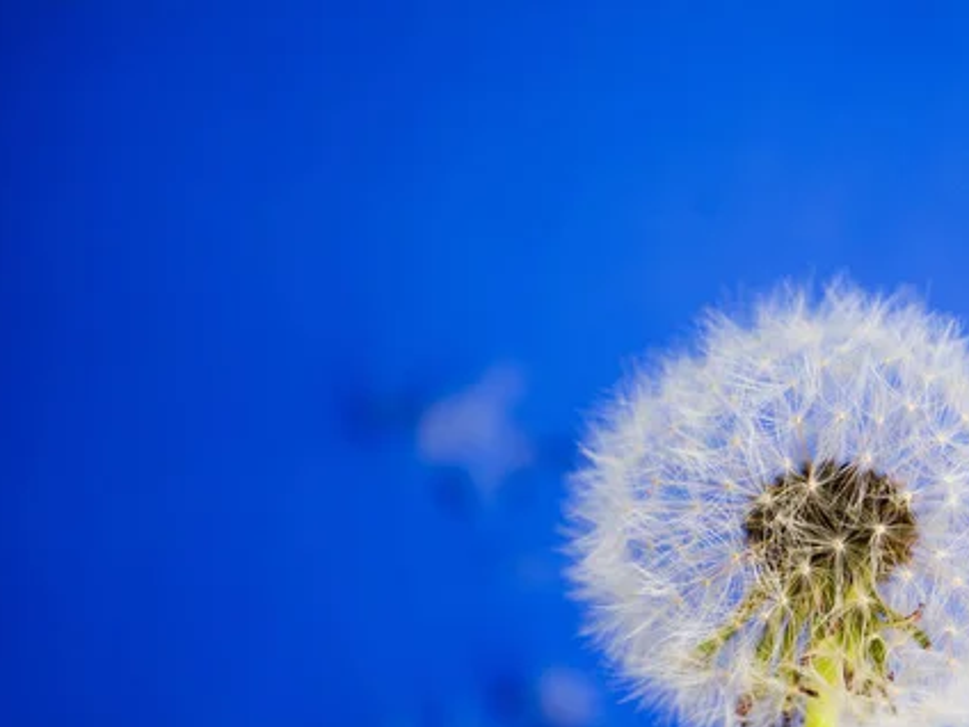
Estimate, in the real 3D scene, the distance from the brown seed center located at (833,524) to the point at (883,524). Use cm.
0.4 centimetres or so.
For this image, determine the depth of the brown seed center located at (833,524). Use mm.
Approximately 164 millimetres.
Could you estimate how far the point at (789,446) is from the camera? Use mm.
Depth: 178 millimetres.
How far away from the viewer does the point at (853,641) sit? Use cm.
Around 16.1 centimetres.
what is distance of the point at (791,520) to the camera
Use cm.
I'd say 16.6 centimetres.
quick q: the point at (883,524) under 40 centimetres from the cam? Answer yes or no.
yes
